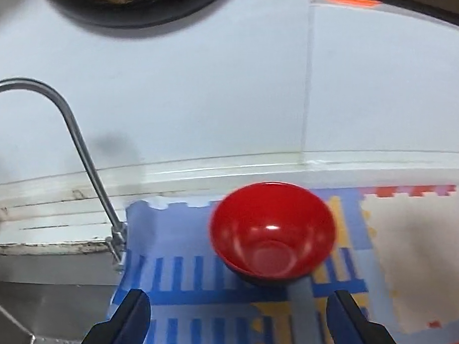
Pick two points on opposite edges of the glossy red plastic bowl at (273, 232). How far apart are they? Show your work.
Physical size ≈ 12.0 cm
Edge pixels: (210, 233), (335, 233)
Size in the image = 335 − 210 = 125 px
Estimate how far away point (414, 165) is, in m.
0.382
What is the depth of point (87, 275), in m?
0.349
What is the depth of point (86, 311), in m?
0.318
